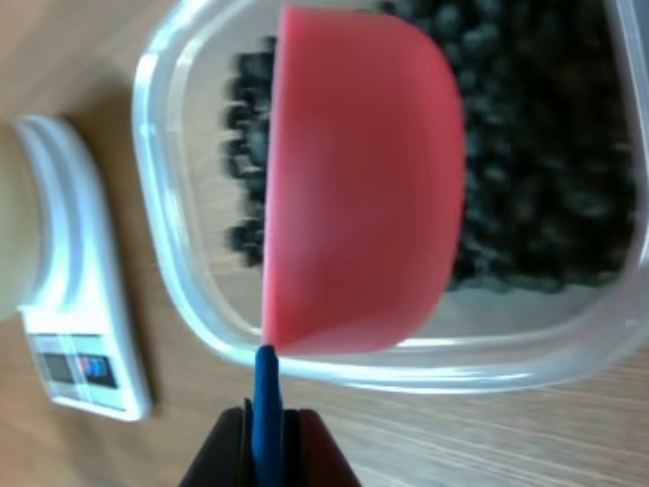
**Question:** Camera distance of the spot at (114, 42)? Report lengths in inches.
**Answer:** 13.6

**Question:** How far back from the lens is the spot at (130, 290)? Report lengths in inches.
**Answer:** 15.1

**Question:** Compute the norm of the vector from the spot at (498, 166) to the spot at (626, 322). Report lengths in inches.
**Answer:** 2.1

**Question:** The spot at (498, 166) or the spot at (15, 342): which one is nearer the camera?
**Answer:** spot at (498, 166)

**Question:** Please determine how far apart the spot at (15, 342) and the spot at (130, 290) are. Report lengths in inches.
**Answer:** 10.8

